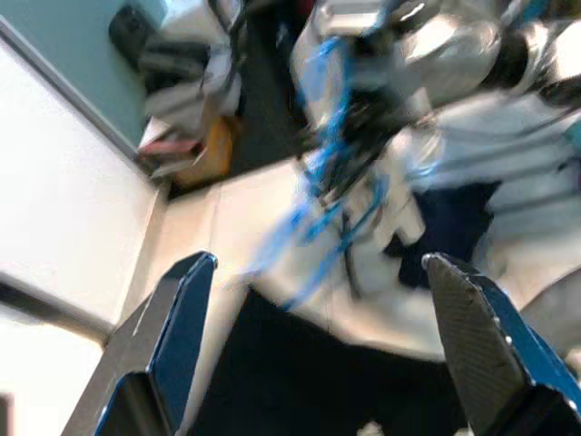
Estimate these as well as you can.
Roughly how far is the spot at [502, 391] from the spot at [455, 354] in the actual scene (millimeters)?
approximately 23 millimeters
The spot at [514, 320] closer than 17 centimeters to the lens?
yep
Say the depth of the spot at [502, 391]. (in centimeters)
approximately 7.0 centimeters
